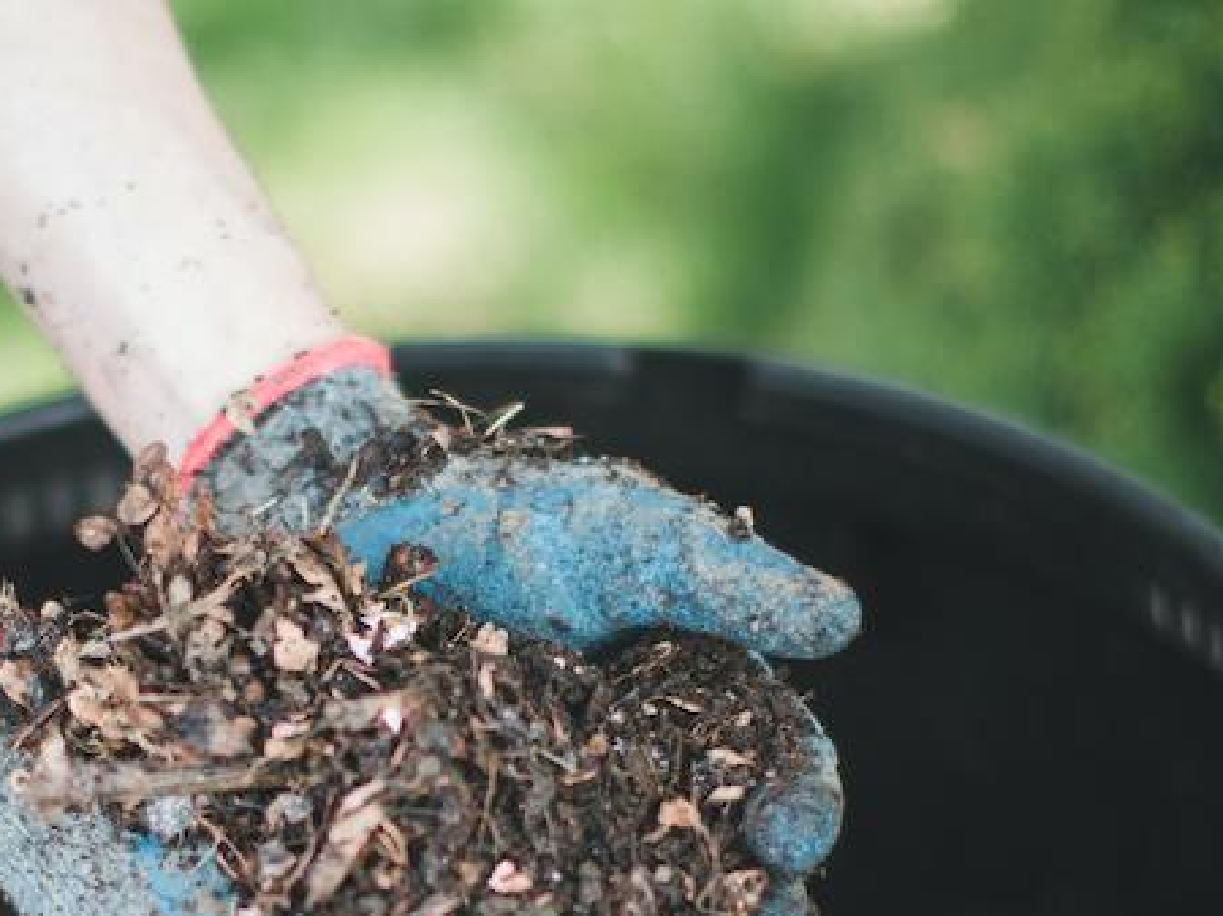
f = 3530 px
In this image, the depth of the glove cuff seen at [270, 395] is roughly 96.1 cm.
